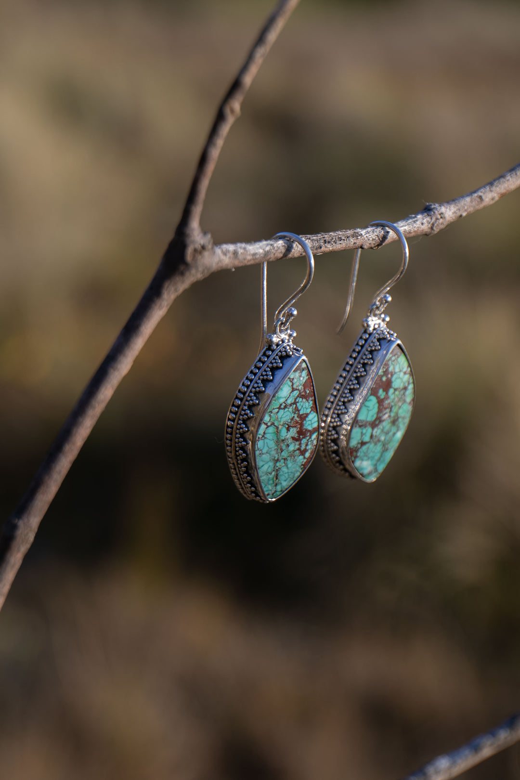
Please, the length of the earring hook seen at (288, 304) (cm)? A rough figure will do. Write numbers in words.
Two centimetres.
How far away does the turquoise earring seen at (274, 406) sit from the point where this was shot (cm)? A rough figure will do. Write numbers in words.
Eighteen centimetres.
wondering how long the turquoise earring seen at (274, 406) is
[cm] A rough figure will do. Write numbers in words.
Five centimetres.
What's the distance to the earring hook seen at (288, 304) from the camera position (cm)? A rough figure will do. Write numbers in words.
Eighteen centimetres.
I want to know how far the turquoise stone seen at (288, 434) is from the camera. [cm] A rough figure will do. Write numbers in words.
Eighteen centimetres.
